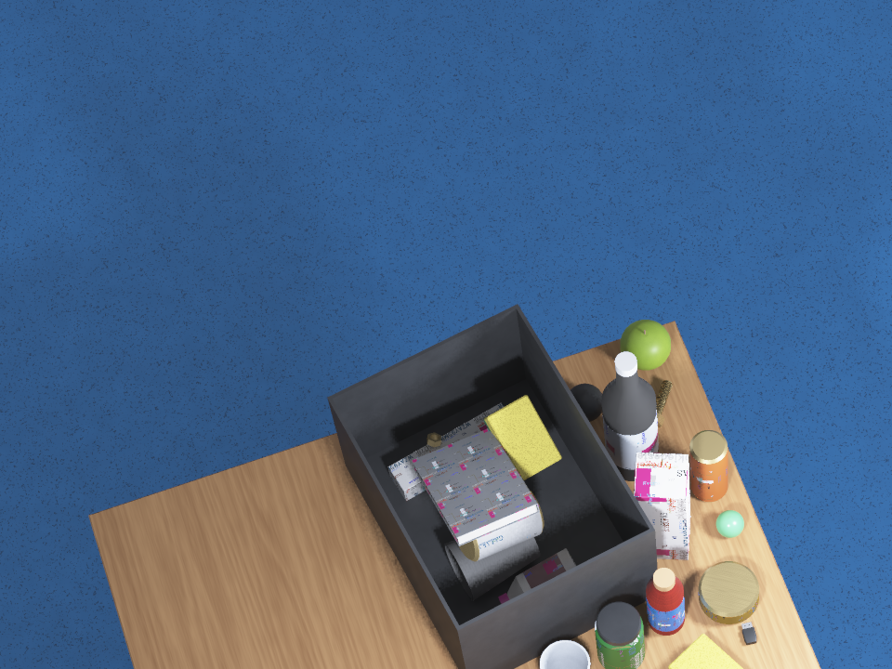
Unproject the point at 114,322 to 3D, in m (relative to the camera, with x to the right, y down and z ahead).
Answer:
(-0.611, -0.021, 5.529)

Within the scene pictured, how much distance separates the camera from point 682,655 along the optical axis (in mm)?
4146

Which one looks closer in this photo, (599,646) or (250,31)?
(599,646)

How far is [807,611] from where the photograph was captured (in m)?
5.14

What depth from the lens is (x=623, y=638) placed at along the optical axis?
407.8 centimetres

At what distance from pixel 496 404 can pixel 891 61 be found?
159.9 centimetres

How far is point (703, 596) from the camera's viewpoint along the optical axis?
4184 millimetres

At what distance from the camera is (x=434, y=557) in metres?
4.28

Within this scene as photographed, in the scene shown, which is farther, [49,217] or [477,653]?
[49,217]

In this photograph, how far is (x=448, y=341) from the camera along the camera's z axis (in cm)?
419.9

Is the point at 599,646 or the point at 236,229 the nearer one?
the point at 599,646

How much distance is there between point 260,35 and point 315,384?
0.77 m

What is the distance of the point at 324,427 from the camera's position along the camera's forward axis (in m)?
5.39

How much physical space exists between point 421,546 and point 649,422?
0.39 m

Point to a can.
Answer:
[709,465]

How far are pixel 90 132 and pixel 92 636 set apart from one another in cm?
104.1

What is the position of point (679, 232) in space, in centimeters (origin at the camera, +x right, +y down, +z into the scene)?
(43.0, -18.7, 551.5)

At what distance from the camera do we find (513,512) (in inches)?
160.80

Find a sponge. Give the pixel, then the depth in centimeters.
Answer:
(523, 437), 419.9 centimeters
